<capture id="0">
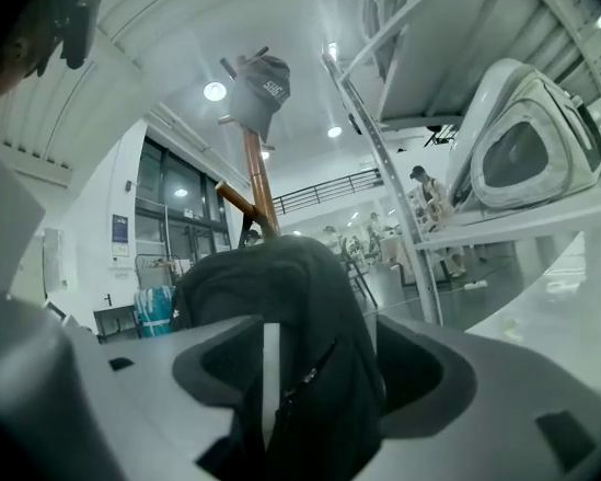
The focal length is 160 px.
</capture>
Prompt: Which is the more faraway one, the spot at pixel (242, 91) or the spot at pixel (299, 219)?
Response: the spot at pixel (299, 219)

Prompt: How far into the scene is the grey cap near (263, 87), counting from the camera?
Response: 0.27 m

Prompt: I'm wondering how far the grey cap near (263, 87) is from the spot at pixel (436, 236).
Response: 0.53 m

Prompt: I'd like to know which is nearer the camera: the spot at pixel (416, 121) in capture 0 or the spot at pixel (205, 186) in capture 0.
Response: the spot at pixel (416, 121) in capture 0

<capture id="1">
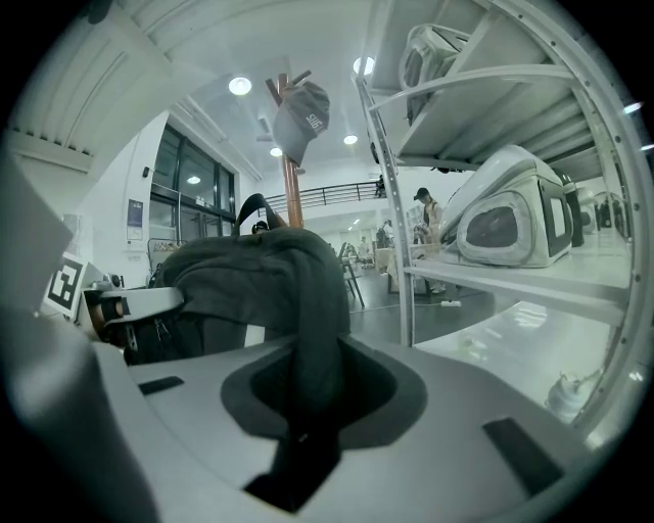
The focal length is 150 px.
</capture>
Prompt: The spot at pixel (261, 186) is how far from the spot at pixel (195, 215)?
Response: 2.84 m

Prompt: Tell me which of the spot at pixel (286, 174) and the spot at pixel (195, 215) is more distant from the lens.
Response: the spot at pixel (195, 215)

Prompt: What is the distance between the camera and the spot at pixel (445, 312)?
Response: 1.40 m

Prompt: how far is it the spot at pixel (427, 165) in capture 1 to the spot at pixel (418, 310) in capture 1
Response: 1.66 m

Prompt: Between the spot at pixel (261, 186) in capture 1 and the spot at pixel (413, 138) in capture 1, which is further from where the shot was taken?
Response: the spot at pixel (261, 186) in capture 1

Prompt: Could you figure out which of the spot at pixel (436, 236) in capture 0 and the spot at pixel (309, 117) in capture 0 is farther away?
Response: the spot at pixel (309, 117) in capture 0

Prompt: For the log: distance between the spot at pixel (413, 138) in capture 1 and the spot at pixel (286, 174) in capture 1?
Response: 0.42 m

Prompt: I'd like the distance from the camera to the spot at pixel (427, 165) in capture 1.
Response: 0.50 m

